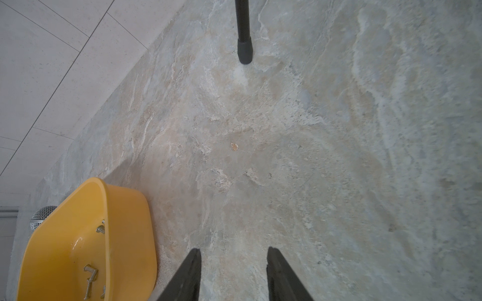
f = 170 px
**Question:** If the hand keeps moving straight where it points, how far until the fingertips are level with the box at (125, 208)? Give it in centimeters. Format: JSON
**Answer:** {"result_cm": 9.5}

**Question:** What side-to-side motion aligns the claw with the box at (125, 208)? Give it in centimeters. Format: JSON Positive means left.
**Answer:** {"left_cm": 13.3}

